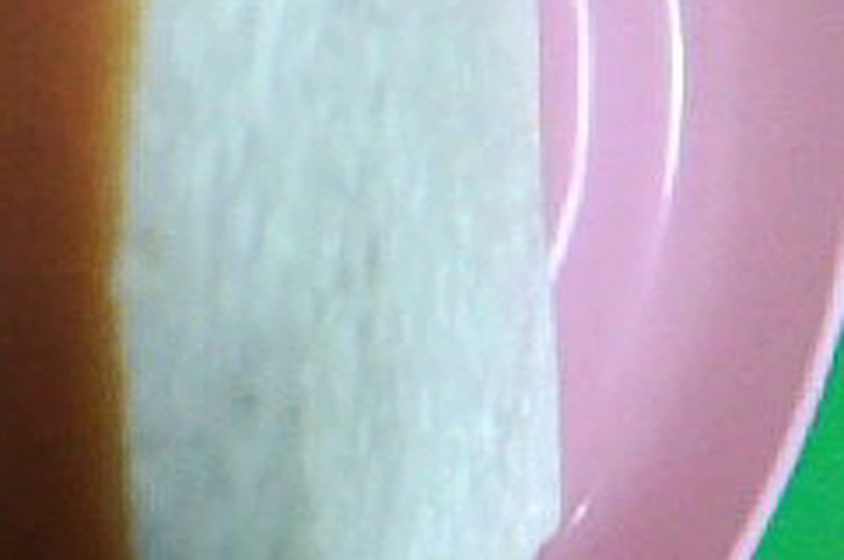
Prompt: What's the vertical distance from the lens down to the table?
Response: about 20.1 cm

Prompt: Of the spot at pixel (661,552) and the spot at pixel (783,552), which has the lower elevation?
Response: the spot at pixel (783,552)

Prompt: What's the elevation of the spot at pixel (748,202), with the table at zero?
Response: about 2.0 cm

